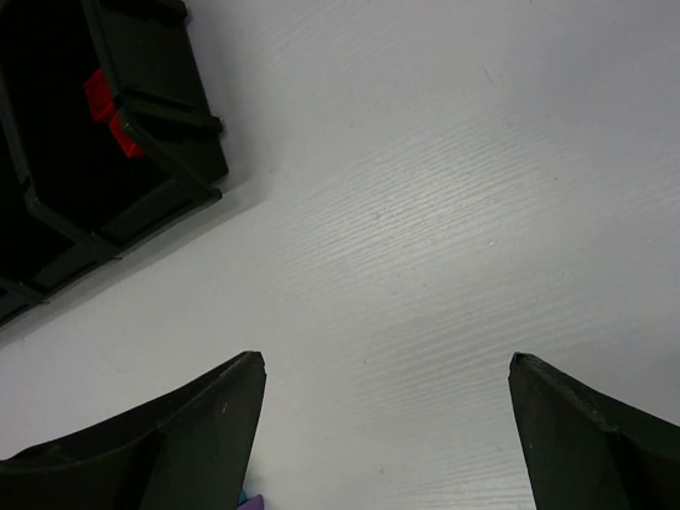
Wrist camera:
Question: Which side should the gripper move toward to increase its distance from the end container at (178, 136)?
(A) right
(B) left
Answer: (A)

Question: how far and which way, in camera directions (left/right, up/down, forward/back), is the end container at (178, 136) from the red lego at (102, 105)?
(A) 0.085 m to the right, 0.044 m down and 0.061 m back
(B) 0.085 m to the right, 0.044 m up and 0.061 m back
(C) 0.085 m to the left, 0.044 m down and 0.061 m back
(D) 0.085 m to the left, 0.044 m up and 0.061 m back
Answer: (A)

